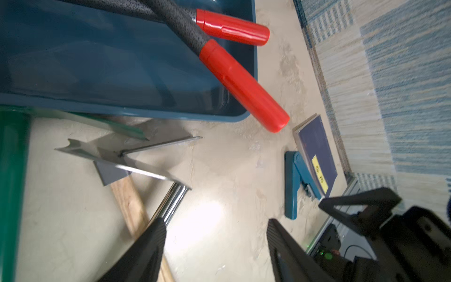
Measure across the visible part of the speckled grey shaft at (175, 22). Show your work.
Real size ≈ 2.2 cm
Endpoints: (170, 28), (185, 13)
Apparent size = √((185 - 170)² + (28 - 13)²) = 21 px
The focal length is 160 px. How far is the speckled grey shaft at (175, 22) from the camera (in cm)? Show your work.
Depth = focal length × real size / apparent size = 160 × 2.2 / 21 = 16.8 cm
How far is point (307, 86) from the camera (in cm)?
44.6
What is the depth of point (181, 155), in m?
0.256
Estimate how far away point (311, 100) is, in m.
0.449
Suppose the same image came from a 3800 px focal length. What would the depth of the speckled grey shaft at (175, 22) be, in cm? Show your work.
Depth = focal length × real size / apparent size = 3800 × 2.2 / 21 = 398.1 cm
